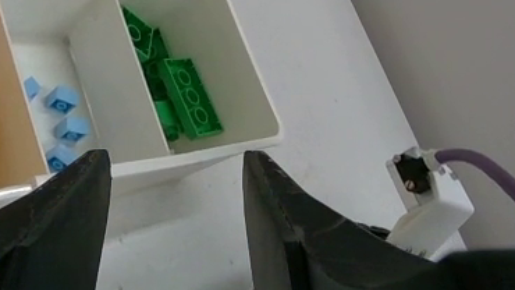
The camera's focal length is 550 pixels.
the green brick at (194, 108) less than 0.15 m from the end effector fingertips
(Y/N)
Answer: N
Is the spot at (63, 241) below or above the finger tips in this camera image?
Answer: below
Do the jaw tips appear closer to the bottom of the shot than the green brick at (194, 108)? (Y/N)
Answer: Y
